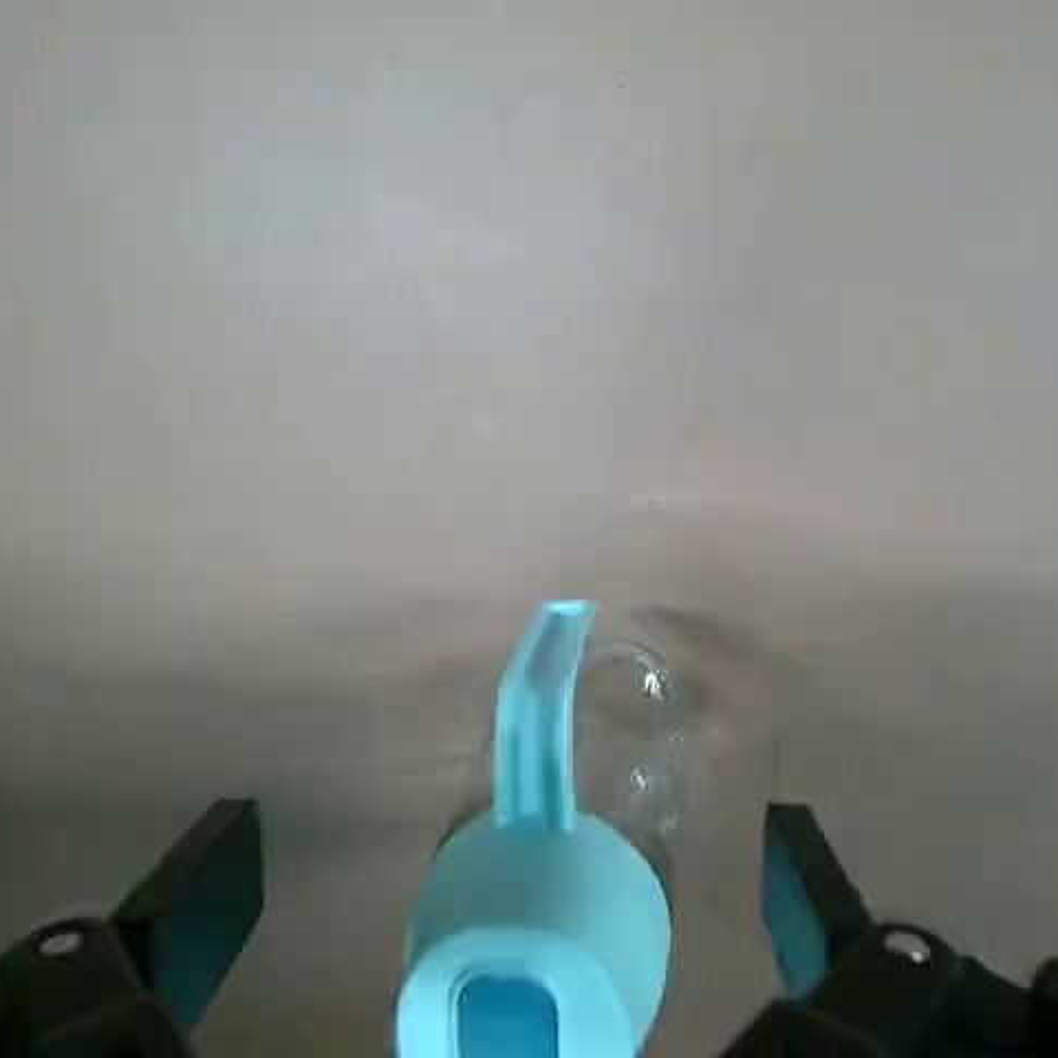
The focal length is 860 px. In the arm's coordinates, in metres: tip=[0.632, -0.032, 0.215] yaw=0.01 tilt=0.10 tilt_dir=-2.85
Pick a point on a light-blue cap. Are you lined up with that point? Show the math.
Light-blue cap: at (543, 924)
Spot straight below the gripper: (600, 581)
Offset right in the image ≈ 0.001 m
Offset up in the image ≈ -0.039 m
Image right, in the arm's axes = (cos(yaw), sin(yaw)) = (cos(0.01), sin(0.01)) = (1.000, 0.010)
Image up, in the arm's axes = (-sin(yaw), cos(yaw)) = (-0.010, 1.000)
Move = offset right × image right + offset up × image up = 0.001 × (1.000, 0.010) + (-0.039) × (-0.010, 1.000) = (0.001, -0.039) m
Target = tip + move = (0.632, -0.032) + (0.001, -0.039) = (0.633, -0.071) m
Length of the move = √(0.001² + (-0.039)²) = 0.039 m
Lined up (within 0.02 m)? 0.039 ≥ 0.02, so no
